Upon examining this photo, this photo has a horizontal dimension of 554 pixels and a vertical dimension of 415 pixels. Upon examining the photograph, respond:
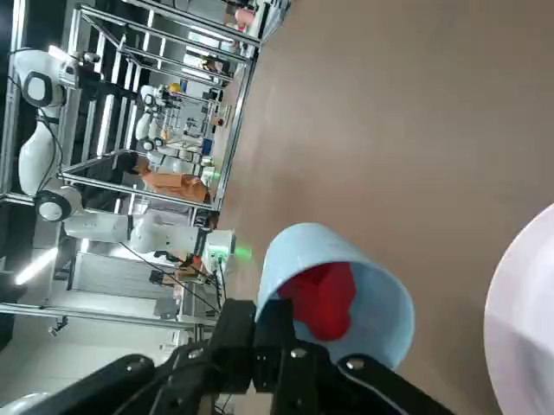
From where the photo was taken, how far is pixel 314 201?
62.9 cm

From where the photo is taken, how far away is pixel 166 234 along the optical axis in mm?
1286

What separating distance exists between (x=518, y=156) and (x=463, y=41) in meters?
0.152

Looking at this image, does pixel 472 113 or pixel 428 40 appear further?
pixel 428 40

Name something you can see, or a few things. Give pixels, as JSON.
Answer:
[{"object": "red block", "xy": [325, 302]}]

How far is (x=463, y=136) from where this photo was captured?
1.003 ft

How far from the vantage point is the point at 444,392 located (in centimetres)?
27.0

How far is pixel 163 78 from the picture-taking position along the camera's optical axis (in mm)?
5639

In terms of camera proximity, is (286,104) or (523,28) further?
(286,104)

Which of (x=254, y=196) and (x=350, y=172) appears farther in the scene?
(x=254, y=196)

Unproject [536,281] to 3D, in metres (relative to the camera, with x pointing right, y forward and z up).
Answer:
(0.161, 0.209, -0.044)

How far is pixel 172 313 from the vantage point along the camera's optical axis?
4.900 meters

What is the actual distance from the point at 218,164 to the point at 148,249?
1909 mm

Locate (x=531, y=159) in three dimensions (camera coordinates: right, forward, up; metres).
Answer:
(0.182, 0.240, 0.037)

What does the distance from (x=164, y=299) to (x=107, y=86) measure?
505.5 cm

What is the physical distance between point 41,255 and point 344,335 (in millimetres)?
6450

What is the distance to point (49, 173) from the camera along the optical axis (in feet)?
3.788

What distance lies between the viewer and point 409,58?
41.9cm
